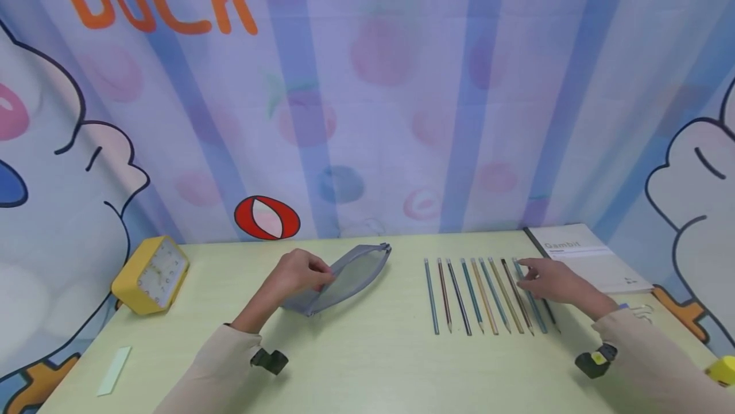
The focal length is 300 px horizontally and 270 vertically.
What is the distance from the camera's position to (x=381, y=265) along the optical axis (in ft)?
1.898

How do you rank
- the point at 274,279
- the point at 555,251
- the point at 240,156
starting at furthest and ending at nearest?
the point at 555,251
the point at 240,156
the point at 274,279

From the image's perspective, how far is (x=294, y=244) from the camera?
0.704 m

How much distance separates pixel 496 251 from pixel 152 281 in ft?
2.263

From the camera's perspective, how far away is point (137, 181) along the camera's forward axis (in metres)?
0.592

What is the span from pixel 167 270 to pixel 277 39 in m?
0.509

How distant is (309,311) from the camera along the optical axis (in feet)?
1.537

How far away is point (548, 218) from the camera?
0.696 m

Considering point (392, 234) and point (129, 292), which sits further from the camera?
point (392, 234)

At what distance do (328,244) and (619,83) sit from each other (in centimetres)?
64.9

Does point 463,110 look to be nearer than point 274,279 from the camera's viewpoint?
No

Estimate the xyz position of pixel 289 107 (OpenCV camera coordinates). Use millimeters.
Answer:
(-133, -186, 500)

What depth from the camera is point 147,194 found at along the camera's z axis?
0.609 meters

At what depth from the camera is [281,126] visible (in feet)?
1.709

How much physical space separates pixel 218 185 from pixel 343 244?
0.988ft

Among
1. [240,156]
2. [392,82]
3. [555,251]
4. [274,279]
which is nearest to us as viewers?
[274,279]

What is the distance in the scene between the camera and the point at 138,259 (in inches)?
21.08

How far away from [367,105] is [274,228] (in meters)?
0.362

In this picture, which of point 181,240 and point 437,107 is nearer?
point 437,107

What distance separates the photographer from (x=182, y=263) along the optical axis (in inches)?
24.94

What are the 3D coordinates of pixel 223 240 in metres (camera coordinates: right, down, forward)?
(-0.342, 0.087, 0.698)

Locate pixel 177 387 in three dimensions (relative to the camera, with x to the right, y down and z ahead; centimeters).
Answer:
(-22.3, 23.2, 34.7)

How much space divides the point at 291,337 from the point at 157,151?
0.450 m
